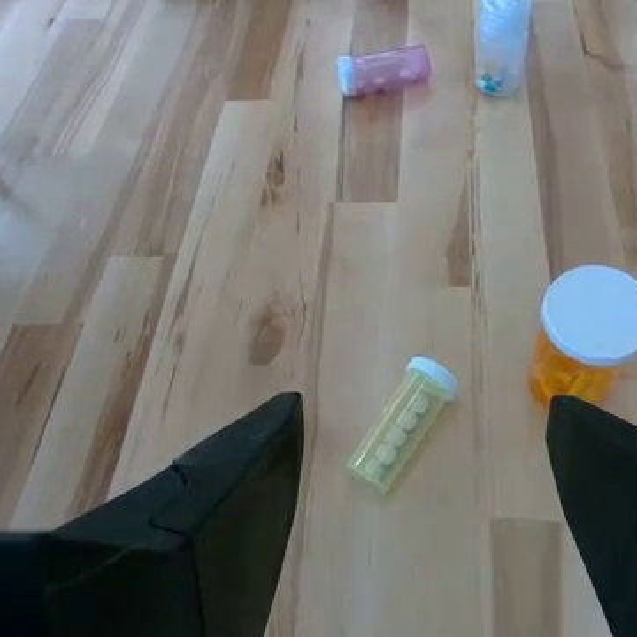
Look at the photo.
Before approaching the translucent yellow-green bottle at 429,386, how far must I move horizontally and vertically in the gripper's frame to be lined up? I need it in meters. 0.012 to the right, then 0.075 down
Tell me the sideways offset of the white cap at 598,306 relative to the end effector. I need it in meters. 0.077 to the right
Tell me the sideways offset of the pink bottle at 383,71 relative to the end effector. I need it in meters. 0.012 to the left
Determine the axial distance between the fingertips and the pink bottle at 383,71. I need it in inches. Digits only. 13.5
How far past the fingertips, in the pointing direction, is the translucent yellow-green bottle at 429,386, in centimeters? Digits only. 16.7
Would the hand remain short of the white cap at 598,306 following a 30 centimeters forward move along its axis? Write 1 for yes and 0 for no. 0
